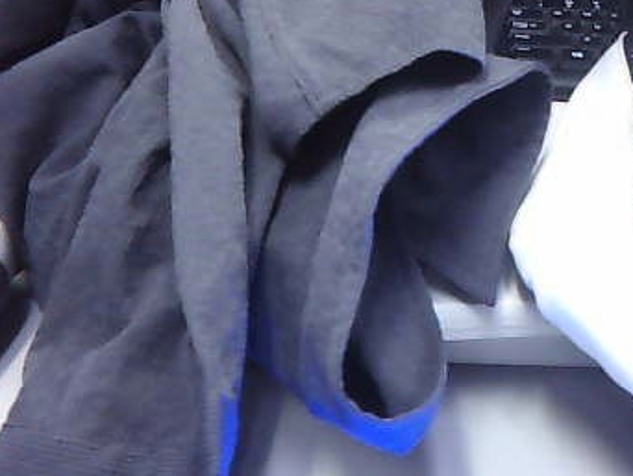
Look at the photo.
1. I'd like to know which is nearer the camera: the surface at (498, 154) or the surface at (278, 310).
The surface at (278, 310).
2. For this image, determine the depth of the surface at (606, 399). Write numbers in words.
Thirty-three centimetres.
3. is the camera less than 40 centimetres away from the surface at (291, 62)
Yes.
